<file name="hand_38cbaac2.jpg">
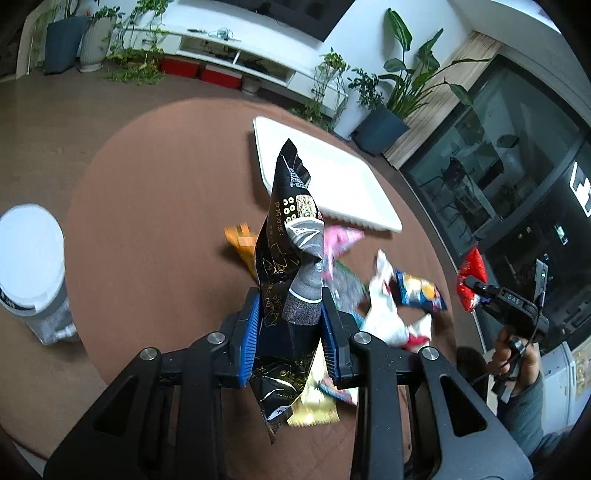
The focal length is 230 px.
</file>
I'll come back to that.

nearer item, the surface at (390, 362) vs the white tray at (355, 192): the surface at (390, 362)
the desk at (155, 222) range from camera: 0.198 m
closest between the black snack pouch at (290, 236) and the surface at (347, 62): the black snack pouch at (290, 236)
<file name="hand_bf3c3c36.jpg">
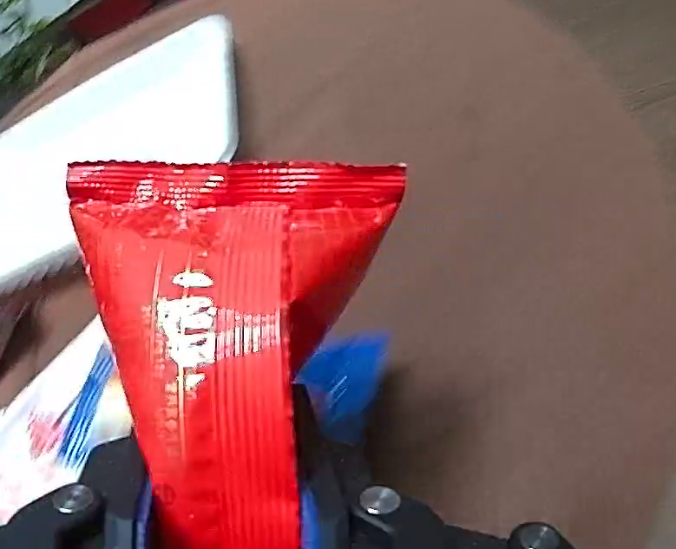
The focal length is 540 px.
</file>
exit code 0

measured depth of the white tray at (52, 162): 0.377 m
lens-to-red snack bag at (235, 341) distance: 0.082 m
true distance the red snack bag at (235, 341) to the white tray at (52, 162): 0.376 m
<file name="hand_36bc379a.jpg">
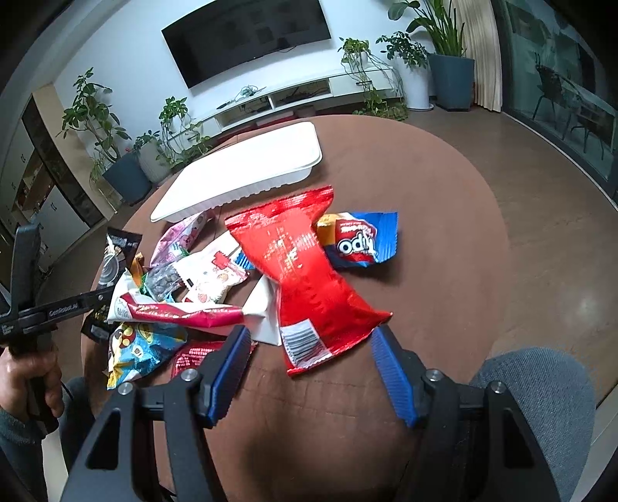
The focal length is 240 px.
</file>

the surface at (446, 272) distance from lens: 0.165 m
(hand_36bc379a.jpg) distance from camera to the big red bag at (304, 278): 0.132 m
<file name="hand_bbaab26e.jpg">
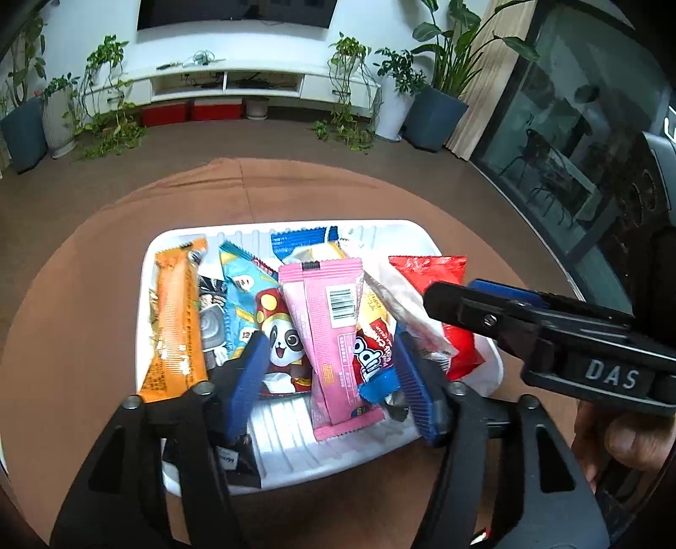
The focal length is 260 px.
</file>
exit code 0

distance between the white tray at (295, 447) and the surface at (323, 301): 0.096 m
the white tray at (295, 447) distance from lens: 0.138 m
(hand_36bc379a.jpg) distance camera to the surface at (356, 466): 0.100 m
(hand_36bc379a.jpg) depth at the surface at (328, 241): 0.180 m
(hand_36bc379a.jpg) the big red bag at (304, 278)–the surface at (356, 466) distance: 0.119 m
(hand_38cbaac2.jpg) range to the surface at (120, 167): 0.204 m
